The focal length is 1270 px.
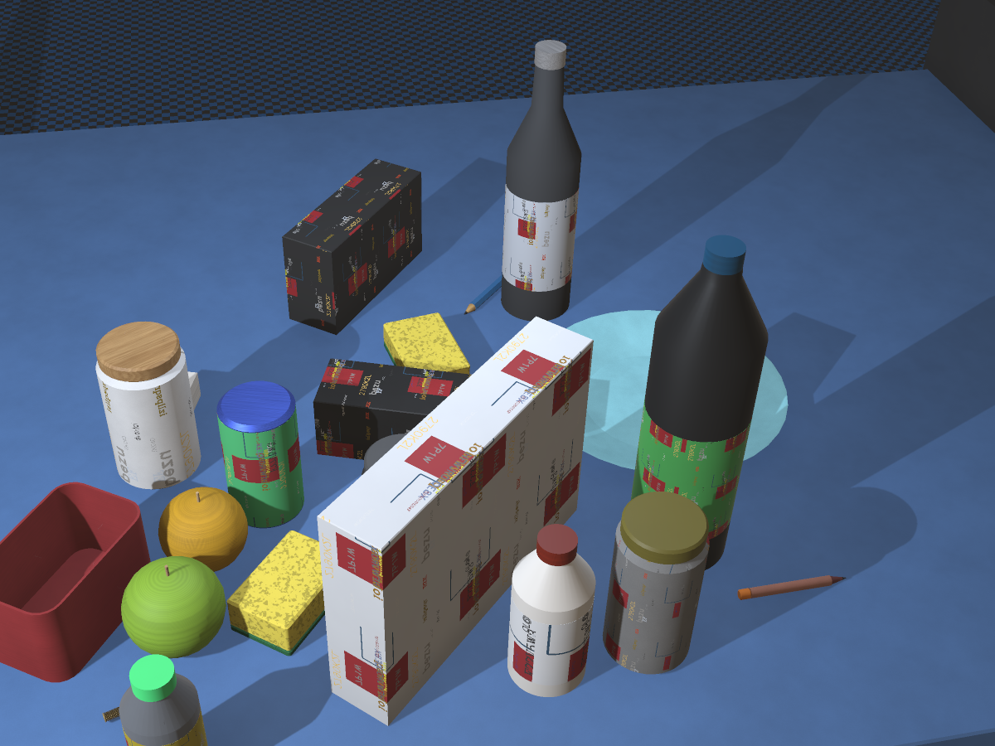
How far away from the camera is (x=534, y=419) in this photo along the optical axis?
38.96 inches

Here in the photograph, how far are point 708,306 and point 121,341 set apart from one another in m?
0.51

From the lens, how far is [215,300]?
1391 mm

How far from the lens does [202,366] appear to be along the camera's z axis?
1.30 meters

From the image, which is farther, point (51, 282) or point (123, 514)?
point (51, 282)

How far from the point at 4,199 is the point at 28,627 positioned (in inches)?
29.47

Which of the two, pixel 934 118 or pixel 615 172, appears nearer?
pixel 615 172

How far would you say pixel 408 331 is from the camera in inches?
51.58

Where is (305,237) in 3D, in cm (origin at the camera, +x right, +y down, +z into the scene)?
(-19.6, -13.9, 130.0)

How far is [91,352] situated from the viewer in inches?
51.71

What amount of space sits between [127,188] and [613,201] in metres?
0.60

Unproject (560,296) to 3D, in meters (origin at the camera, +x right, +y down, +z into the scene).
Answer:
(0.067, -0.083, 1.369)

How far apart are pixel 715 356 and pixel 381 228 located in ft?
1.71

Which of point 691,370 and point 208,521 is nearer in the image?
point 691,370

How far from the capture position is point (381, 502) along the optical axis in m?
0.88

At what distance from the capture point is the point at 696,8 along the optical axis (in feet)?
11.88

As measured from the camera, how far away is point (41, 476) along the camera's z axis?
1171 millimetres

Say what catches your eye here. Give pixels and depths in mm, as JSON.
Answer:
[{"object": "bottle", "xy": [161, 706], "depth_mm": 864}]
